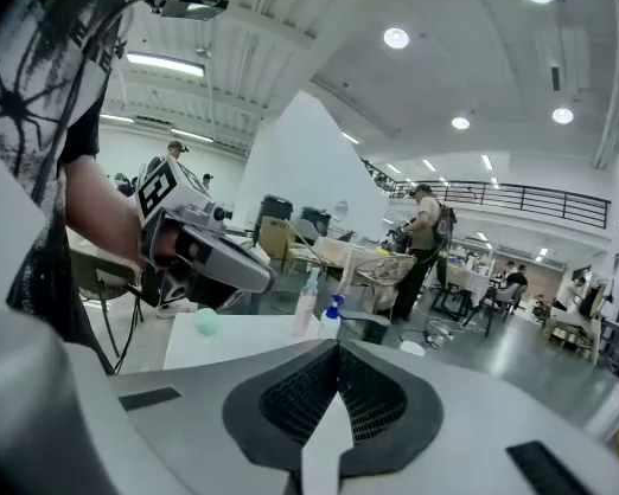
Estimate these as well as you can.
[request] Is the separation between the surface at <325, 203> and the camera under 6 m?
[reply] Yes
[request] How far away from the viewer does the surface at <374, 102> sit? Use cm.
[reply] 499.5 cm
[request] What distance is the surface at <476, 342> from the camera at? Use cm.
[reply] 132.7 cm
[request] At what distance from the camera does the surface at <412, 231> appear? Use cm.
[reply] 160.5 cm
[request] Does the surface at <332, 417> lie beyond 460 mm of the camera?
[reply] No
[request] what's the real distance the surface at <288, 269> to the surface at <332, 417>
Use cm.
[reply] 246.3 cm
